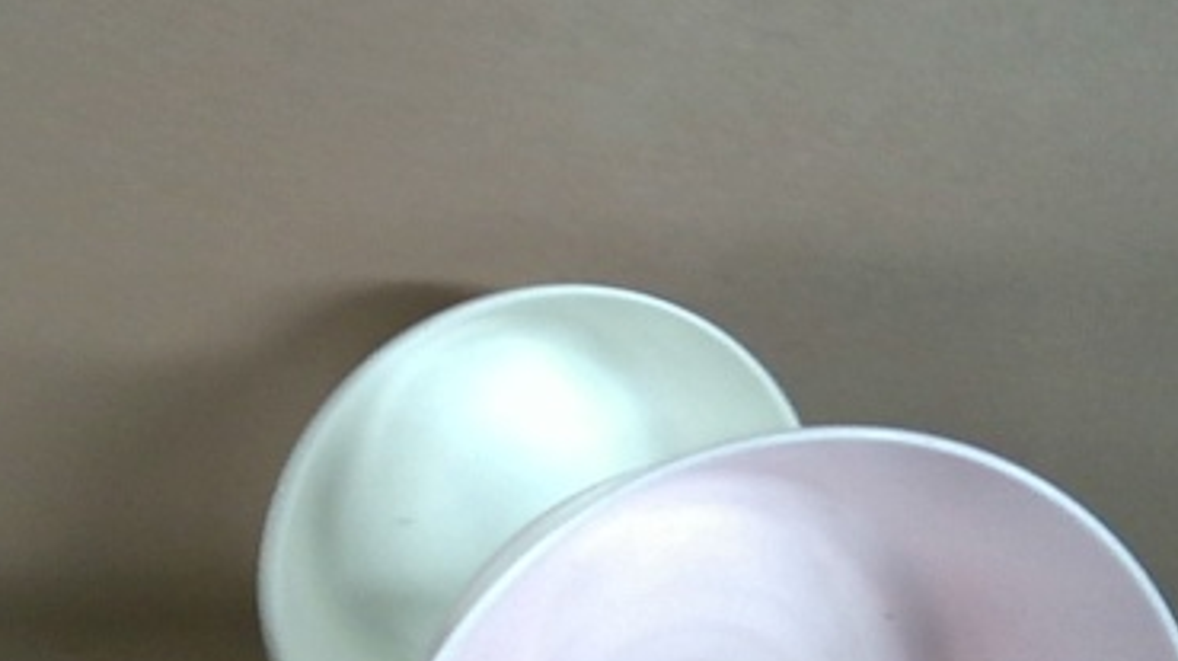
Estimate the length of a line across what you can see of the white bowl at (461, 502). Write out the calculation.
Physical span ~ 10.9 cm
Edge pixels: (269, 657), (681, 308)
Apparent span = sqrt((681 - 269)**2 + (657 - 308)**2) = 540 px
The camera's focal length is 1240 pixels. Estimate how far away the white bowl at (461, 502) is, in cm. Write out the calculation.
Depth = focal length * physical span / apparent span = 1240 * 10.9 / 540 = 25.0 cm
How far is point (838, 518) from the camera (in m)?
0.182
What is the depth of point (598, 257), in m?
0.278
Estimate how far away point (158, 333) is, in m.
0.263
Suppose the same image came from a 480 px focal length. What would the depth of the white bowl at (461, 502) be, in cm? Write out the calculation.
Depth = focal length * physical span / apparent span = 480 * 10.9 / 540 = 9.7 cm
